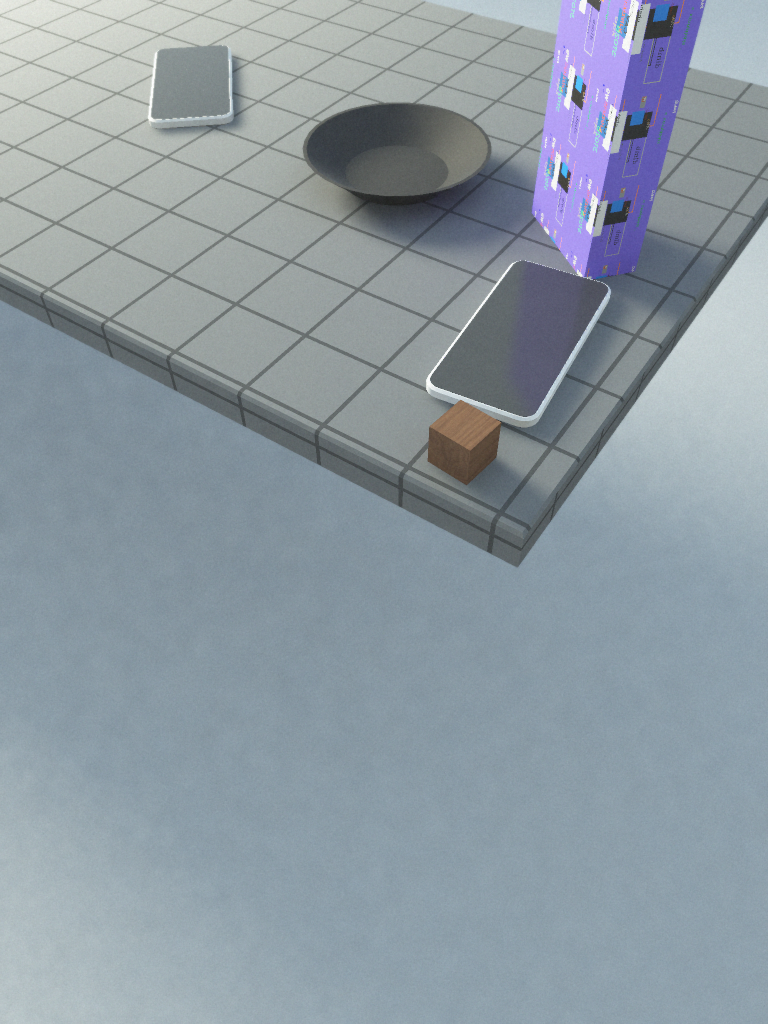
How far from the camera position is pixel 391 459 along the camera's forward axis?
46.8 cm

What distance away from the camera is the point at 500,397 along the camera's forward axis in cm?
48.8

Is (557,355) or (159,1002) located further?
(159,1002)

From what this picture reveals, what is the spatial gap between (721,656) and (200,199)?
0.893m

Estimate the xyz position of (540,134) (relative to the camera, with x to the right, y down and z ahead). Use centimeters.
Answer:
(13.2, -31.9, 70.4)

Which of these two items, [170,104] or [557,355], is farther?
[170,104]

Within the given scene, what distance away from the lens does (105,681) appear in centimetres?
111.9

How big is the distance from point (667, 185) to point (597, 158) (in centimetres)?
16.5

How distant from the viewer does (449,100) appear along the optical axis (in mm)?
744

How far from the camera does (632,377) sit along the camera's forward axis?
51.0 cm

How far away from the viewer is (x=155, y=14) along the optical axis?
873 millimetres

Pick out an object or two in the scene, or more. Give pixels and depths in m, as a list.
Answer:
- cube (463, 441): 0.439 m

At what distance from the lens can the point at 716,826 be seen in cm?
99.2

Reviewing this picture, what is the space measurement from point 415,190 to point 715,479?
2.905 ft

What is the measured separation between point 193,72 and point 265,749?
763 millimetres

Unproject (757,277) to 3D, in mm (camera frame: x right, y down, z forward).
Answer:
(753, -473, 1682)

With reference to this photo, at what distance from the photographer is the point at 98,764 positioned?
1046 mm

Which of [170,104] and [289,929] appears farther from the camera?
[289,929]
